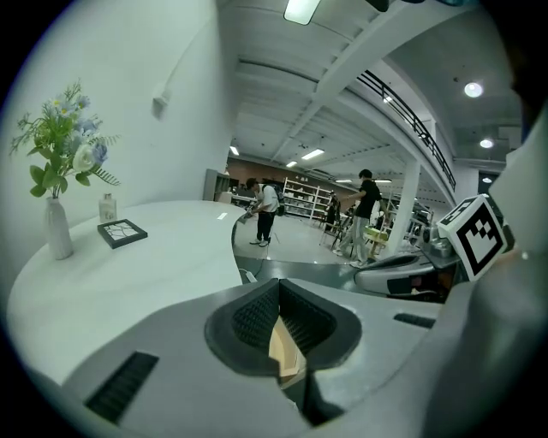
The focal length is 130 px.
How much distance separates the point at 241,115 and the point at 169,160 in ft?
8.967

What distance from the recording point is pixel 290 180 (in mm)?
4924

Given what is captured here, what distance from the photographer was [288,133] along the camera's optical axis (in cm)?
298.0

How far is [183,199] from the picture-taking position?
96.9cm

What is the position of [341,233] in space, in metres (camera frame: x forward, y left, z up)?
(3.088, -1.667, -0.454)

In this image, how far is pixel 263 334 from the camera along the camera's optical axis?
7.2 centimetres

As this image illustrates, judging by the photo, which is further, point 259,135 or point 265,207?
point 259,135

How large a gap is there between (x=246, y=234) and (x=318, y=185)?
3.425 m

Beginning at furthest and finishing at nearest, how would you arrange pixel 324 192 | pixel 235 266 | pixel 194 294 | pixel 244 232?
pixel 324 192 > pixel 244 232 > pixel 235 266 > pixel 194 294

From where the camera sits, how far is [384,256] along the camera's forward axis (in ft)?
7.687

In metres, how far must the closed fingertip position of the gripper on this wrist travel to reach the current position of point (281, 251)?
2.481

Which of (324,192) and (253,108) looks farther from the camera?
(324,192)

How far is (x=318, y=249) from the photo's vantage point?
2.944 metres

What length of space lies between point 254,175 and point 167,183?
4.368m

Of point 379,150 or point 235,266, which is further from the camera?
point 379,150

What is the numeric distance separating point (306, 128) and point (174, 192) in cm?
301.1

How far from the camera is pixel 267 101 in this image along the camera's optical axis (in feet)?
6.401

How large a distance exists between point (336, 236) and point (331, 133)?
98.55 inches

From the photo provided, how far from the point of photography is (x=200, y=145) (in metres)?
1.043

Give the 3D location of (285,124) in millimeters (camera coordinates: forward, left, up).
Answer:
(2661, -224, 2164)

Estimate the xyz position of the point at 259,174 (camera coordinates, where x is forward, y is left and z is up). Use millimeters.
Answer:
(4854, 659, 1609)

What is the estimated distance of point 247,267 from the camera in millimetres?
1415

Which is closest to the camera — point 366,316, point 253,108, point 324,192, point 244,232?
point 366,316

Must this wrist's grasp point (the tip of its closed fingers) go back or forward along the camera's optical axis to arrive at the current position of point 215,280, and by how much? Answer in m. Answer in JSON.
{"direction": "forward", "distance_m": 0.123}

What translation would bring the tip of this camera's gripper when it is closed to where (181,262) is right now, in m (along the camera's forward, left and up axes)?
(0.138, 0.223, -0.052)

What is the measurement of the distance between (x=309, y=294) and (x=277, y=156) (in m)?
5.126

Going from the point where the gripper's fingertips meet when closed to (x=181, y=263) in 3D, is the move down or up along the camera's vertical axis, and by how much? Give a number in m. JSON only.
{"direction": "down", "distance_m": 0.053}
